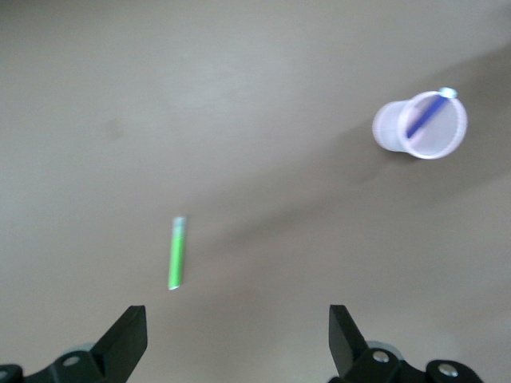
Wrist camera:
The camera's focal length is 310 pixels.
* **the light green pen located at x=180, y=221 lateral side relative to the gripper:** Left
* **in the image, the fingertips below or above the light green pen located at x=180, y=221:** Below
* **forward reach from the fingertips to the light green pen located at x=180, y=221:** 37 centimeters
